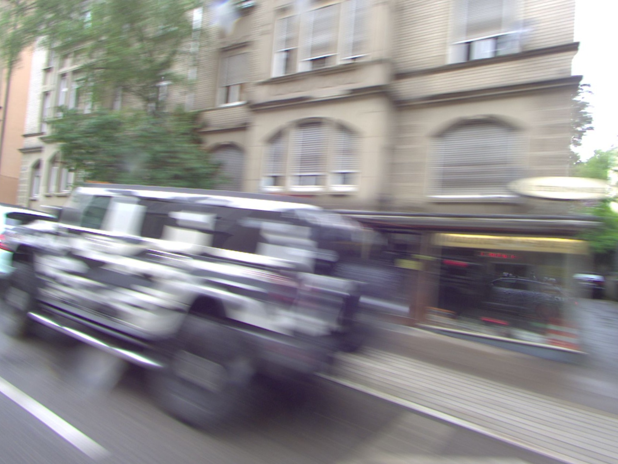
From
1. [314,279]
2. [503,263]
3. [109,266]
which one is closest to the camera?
[314,279]

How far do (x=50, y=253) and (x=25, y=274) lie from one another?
19.4 inches

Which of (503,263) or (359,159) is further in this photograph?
(359,159)

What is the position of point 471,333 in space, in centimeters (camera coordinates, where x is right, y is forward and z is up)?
(332, 768, -200)

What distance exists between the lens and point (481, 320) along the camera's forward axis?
8.65 meters

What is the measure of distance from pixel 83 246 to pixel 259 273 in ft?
7.79

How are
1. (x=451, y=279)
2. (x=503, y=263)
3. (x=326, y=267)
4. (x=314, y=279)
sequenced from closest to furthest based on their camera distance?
1. (x=314, y=279)
2. (x=326, y=267)
3. (x=503, y=263)
4. (x=451, y=279)

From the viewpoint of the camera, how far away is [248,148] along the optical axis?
1175 cm

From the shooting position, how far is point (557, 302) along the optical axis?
310 inches

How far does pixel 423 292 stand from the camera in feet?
27.8

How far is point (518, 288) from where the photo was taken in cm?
825

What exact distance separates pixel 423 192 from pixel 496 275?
269 cm

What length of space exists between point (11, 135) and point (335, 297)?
2892cm

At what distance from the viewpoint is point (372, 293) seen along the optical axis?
3.20 metres

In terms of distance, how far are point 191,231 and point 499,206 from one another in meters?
7.94

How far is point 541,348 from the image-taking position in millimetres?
7020

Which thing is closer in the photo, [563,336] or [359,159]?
[563,336]

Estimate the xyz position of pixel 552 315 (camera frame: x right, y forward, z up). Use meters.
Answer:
(5.17, 7.93, -1.71)

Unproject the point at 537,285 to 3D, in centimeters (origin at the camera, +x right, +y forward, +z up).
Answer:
(488, 802, -110)

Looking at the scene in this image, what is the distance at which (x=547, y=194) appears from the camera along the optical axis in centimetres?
701

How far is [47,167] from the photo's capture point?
1807 centimetres

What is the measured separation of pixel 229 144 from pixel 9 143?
1973cm

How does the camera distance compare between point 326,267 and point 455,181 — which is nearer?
point 326,267
